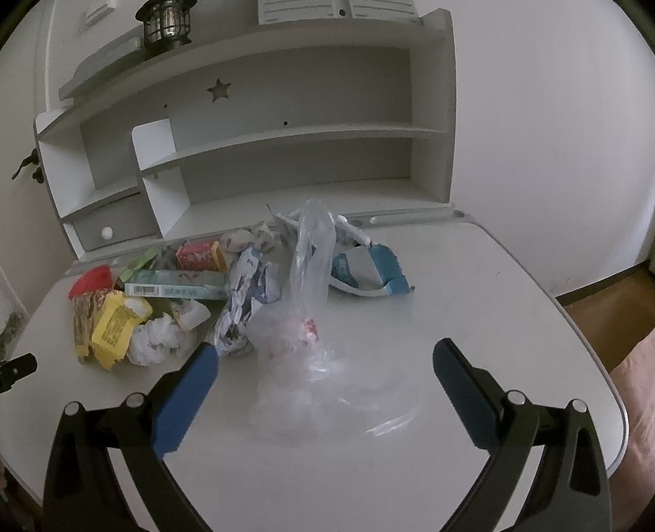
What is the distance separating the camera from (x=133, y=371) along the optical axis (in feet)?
0.603

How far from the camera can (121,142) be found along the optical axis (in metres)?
0.421

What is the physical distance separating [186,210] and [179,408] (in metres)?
0.544

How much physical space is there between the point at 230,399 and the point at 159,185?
1.401 feet

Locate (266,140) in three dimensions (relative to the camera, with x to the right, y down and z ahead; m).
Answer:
(-0.093, -0.191, 0.362)

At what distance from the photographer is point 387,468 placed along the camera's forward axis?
0.126m

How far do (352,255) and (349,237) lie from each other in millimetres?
21

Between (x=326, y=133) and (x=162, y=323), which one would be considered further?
(x=326, y=133)

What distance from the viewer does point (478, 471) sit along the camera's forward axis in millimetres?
111

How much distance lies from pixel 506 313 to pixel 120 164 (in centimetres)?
76.8

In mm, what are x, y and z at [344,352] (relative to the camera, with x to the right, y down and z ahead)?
(14, 71, 207)

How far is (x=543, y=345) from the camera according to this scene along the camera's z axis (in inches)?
7.12

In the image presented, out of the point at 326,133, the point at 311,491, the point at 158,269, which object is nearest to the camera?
the point at 311,491

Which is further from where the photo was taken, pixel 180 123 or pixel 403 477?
pixel 180 123

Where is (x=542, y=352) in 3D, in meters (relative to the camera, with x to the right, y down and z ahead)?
(0.201, 0.078, 0.175)

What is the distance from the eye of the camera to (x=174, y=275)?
0.781 ft

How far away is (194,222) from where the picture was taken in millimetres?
449

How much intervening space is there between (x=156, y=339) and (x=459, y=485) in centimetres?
25.6

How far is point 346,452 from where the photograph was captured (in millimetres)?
138

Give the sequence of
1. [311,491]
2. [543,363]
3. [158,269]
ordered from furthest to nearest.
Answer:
[158,269]
[543,363]
[311,491]

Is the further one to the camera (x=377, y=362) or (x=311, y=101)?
(x=311, y=101)

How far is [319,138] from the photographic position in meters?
0.372

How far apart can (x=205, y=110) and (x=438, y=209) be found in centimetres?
49.2
